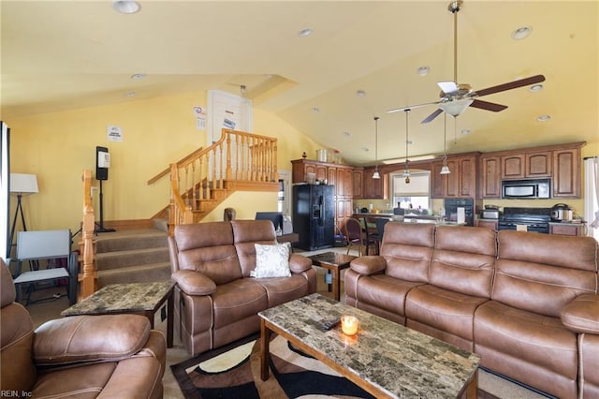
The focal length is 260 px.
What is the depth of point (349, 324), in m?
1.703
